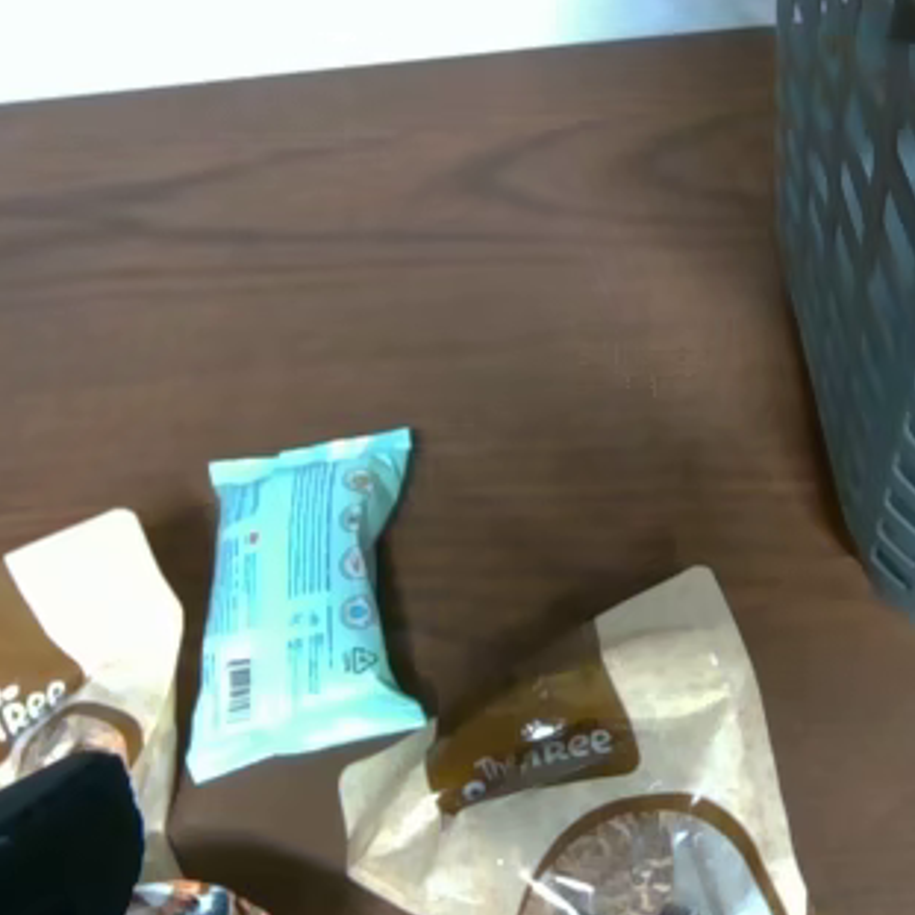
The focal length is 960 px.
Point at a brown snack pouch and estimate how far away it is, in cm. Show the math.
Pixel: (569, 822)
Endpoints: (381, 894), (774, 782)
Size in pixels = √((774 − 381)² + (894 − 782)²) = 409 px
Real size ≈ 13.1 cm
Depth = focal length × real size ÷ size in pixels = 960 × 13.1 ÷ 409 = 30.7 cm
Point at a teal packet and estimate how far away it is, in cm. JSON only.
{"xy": [301, 692], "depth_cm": 33.5}
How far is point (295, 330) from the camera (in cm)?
45.5
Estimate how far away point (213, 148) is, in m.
0.520
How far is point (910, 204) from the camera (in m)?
0.201
